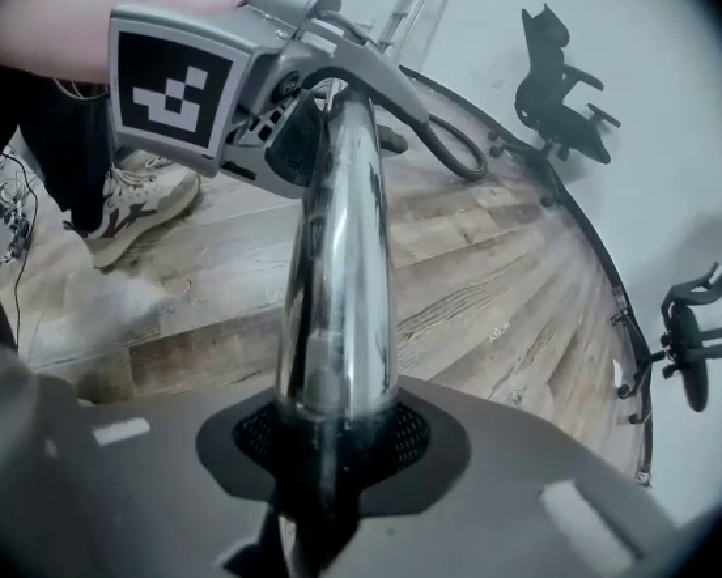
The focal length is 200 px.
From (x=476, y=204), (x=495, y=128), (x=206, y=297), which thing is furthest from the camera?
(x=495, y=128)

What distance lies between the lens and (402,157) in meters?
0.544

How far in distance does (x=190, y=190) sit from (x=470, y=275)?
65.1cm

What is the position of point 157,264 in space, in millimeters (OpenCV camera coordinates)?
(-355, -36, 242)

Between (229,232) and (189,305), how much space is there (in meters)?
0.148

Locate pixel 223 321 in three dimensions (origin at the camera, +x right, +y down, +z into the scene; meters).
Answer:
(-0.204, 0.051, 0.253)

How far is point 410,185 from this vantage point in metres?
0.491

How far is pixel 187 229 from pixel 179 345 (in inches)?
8.52

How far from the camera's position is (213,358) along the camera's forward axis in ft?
0.759

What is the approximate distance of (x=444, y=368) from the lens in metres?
0.324

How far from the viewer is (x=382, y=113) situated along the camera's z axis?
0.688 meters

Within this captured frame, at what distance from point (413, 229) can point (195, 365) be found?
475 mm

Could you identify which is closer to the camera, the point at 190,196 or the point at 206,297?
the point at 206,297

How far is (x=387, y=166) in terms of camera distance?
1.639ft

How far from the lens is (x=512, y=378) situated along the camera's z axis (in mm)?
354

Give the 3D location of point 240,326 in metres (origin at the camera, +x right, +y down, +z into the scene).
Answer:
(-0.177, 0.058, 0.259)

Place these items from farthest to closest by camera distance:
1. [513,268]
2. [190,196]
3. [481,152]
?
[481,152] > [513,268] > [190,196]

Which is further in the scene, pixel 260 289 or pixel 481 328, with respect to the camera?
pixel 481 328

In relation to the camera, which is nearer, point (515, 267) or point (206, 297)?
point (206, 297)

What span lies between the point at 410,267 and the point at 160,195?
57.1 cm

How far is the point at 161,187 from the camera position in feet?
0.940

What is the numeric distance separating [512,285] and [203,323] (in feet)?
2.173

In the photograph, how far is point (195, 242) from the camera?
0.909 feet
